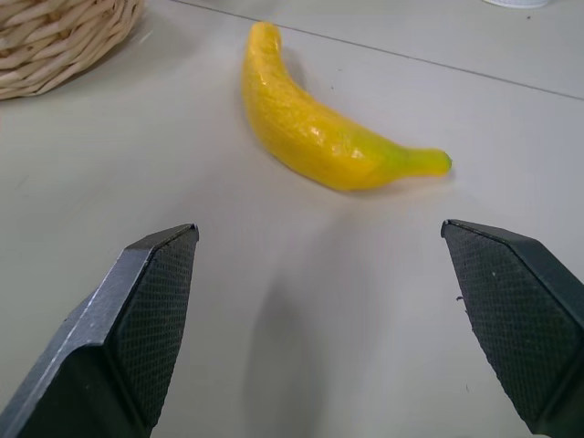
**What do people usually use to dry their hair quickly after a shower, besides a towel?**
A hair dryer

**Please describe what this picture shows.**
A shiny yellow banana lies on a pale, smooth surface with a thin dark line running across it near the top. Part of a woven wicker basket shows in the top left corner, and the edge of something white and round shows at the top right. Two dark gripper fingers come in from the lower left and right.

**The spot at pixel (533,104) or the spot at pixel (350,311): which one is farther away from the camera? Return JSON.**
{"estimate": "spot at pixel (533,104)"}

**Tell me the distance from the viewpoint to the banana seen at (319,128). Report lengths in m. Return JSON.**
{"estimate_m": 0.16}

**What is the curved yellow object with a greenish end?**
It is a banana, and its shiny surface makes it look like a toy or fake one.

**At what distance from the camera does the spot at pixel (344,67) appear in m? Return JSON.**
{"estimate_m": 0.23}

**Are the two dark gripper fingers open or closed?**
Open, with nothing held between them

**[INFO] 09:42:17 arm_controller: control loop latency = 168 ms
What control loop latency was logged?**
168 ms

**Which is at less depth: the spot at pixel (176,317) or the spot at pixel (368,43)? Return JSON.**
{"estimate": "spot at pixel (176,317)"}

